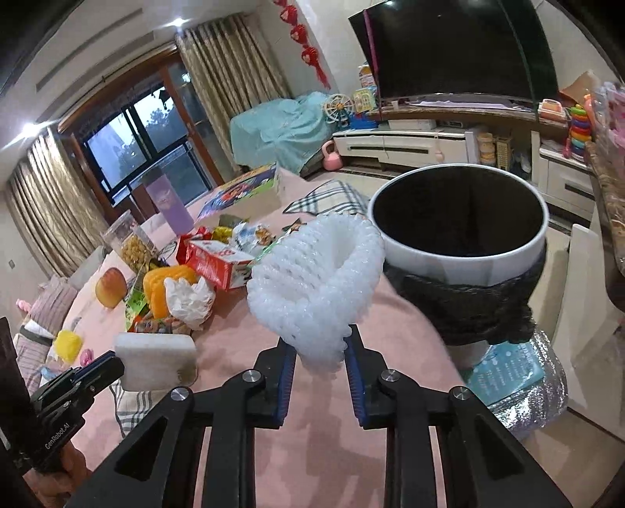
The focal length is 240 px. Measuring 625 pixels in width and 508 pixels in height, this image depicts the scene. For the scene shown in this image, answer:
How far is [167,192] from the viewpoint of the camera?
47.7 centimetres

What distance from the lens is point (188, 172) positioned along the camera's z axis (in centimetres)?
324.9

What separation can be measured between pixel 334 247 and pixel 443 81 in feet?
4.637

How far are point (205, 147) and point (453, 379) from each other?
2852 mm

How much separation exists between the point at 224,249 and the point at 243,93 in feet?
8.683

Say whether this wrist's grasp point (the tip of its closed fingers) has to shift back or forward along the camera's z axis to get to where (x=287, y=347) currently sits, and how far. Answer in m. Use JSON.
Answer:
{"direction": "back", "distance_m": 0.033}

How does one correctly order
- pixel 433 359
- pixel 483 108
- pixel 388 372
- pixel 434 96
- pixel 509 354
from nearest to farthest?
pixel 388 372 < pixel 433 359 < pixel 509 354 < pixel 483 108 < pixel 434 96

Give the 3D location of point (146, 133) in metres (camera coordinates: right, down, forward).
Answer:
(-2.652, -2.094, 2.568)

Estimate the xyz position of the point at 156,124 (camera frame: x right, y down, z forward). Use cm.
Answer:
(-247.2, -221.2, 256.7)

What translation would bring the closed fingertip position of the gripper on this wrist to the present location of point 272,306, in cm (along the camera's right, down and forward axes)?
(-2.0, -2.1, -3.1)

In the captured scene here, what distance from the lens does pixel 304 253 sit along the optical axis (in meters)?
0.120

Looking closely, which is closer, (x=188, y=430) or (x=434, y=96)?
(x=188, y=430)

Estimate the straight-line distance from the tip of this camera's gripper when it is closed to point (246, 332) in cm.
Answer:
11.5

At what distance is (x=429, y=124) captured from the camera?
3.429 ft

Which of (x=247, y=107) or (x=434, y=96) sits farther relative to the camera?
(x=247, y=107)

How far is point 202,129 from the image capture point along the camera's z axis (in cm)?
215.5

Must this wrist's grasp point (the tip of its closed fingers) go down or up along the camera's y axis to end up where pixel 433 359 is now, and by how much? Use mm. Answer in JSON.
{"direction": "down", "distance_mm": 25}

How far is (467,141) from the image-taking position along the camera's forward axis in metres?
0.880

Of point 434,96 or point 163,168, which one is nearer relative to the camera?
point 434,96

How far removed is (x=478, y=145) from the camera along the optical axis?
870 millimetres

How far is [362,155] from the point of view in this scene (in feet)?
5.241

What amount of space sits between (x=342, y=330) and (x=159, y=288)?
23.7 centimetres

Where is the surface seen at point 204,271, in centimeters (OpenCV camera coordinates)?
(-12.6, 0.3, 24.6)

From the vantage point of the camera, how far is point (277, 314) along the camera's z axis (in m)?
0.095

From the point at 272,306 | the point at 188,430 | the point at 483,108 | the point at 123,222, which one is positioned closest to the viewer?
the point at 188,430

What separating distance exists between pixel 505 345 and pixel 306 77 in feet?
8.470

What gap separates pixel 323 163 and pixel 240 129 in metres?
0.925
